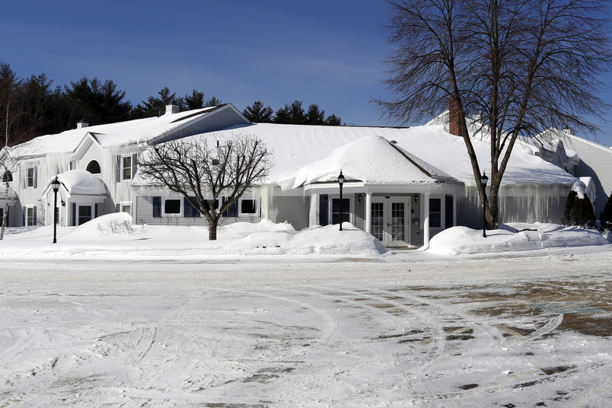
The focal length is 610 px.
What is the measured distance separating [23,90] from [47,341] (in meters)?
51.3

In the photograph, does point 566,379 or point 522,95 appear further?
point 522,95

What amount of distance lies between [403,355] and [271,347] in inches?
60.1

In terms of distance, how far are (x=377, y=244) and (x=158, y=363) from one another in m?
15.6

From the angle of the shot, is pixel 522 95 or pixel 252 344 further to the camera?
pixel 522 95

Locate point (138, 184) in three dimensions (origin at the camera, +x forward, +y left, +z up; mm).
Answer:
(30255, 8265, 969)

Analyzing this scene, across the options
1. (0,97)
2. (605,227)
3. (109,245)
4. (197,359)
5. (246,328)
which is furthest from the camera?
(0,97)

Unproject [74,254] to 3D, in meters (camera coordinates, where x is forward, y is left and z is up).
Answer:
(21.49, 8.04, -1.75)

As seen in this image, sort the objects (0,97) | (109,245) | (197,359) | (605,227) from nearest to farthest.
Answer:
1. (197,359)
2. (109,245)
3. (605,227)
4. (0,97)

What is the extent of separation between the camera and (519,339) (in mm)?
7275

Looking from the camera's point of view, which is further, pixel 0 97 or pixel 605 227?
pixel 0 97

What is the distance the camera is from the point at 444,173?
26.9 m

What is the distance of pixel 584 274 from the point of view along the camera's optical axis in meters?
14.6

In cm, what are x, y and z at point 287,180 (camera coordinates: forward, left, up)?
(2818, 86, 112)

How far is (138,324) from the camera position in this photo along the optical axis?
8457mm

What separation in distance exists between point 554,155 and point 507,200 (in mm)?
7782

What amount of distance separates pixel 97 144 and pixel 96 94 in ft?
96.3

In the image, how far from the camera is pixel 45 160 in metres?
38.9

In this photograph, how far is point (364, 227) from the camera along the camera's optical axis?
25.9 metres

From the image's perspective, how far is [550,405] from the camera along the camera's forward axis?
16.0 ft

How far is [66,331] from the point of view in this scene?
802cm

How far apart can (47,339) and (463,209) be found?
77.5 feet

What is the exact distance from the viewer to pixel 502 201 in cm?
2830
